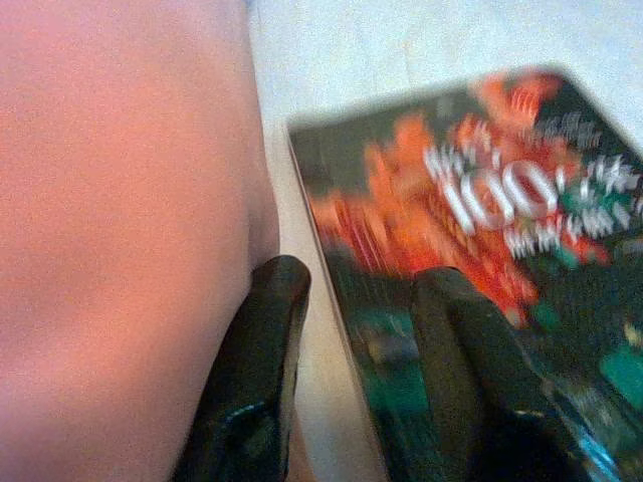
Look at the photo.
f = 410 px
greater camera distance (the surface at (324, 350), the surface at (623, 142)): surface at (623, 142)
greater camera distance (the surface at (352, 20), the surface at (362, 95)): surface at (352, 20)
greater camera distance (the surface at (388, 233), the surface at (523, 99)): surface at (523, 99)
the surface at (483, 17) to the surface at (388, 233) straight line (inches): 6.6
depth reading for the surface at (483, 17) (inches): 9.4
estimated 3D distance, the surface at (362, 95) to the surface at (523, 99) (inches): 3.0
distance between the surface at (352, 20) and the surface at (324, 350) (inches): 7.8
